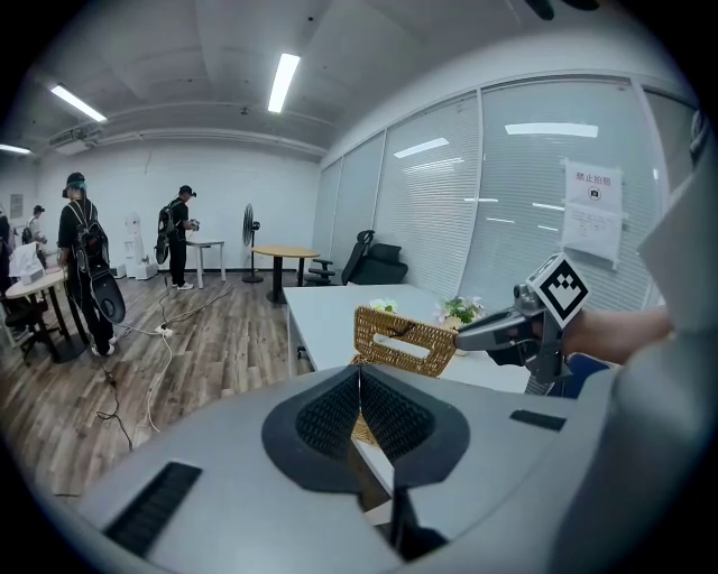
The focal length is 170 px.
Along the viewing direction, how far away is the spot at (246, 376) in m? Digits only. 1.1
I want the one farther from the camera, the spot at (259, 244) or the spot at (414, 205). spot at (259, 244)
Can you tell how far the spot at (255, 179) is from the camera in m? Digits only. 2.9
